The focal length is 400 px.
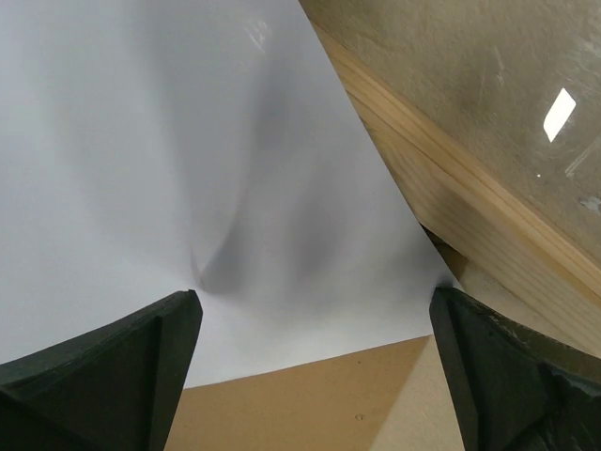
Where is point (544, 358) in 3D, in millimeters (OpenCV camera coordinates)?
(49, 27, 77)

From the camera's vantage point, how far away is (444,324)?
14.2cm

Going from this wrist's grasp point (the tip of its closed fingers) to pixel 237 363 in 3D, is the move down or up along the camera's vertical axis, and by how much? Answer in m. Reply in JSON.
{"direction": "down", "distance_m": 0.045}

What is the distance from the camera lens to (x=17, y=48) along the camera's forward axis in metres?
0.143

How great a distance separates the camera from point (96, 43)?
134mm

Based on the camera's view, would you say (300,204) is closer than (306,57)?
No

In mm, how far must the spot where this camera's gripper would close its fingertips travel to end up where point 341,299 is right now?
21

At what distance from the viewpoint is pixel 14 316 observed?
0.244 metres

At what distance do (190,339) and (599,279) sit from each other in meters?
0.143

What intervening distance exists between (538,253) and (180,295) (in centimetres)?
12.2

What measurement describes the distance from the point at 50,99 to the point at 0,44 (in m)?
0.020

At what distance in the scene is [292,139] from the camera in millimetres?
133

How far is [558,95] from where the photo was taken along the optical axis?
4.10 inches

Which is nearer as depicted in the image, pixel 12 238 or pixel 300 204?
pixel 300 204

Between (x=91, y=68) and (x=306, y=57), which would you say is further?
(x=91, y=68)

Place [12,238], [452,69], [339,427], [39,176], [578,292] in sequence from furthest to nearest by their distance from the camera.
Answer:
[339,427]
[12,238]
[39,176]
[578,292]
[452,69]

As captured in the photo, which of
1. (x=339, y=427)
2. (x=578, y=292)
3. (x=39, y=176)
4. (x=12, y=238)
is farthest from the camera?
(x=339, y=427)

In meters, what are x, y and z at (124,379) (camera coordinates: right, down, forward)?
(-0.042, 0.037, 0.101)

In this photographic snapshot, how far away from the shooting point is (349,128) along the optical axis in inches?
4.98

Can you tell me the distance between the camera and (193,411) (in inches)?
10.03

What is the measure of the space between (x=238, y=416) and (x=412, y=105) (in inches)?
8.24

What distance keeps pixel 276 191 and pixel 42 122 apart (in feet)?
0.299

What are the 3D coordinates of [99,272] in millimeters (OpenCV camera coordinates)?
(-95, 23, 200)

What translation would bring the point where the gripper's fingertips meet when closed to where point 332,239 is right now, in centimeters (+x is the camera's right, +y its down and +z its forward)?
(0.6, -2.1, 0.2)

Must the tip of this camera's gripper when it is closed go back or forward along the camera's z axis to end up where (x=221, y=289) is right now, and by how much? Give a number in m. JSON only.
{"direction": "forward", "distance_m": 0.035}

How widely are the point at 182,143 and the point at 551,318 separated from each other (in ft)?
0.494

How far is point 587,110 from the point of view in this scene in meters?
0.104
